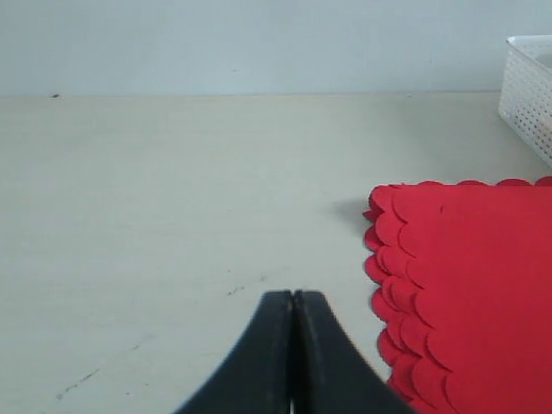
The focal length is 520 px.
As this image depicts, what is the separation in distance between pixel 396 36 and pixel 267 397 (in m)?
0.634

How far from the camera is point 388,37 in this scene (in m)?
0.643

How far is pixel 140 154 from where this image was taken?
1.833 ft

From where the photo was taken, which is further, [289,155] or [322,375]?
[289,155]

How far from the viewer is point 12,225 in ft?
1.520

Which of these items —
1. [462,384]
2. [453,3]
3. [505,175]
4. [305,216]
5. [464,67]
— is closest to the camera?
[462,384]

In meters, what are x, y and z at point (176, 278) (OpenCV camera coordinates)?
(-0.077, 0.055, 0.409)

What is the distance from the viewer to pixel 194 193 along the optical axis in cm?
50.1

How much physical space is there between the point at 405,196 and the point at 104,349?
27.3 centimetres

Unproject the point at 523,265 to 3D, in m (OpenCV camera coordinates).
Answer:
(0.189, 0.045, 0.399)

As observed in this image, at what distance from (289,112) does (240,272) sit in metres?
0.285

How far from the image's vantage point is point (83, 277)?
411 millimetres

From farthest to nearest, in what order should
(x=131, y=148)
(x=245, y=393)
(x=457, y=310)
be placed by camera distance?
(x=131, y=148) → (x=457, y=310) → (x=245, y=393)

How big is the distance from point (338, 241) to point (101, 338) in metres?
0.198

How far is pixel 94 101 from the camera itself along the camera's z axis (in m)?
0.663

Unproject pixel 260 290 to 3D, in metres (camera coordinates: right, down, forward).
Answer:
(-0.012, 0.062, 0.397)

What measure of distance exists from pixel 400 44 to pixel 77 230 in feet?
1.443

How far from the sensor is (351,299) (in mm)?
388

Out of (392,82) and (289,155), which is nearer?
(289,155)

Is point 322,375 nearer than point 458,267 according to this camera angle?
Yes

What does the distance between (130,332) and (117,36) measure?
40.1cm

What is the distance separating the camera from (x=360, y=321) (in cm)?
37.1

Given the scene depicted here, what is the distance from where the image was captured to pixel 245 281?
1.328ft
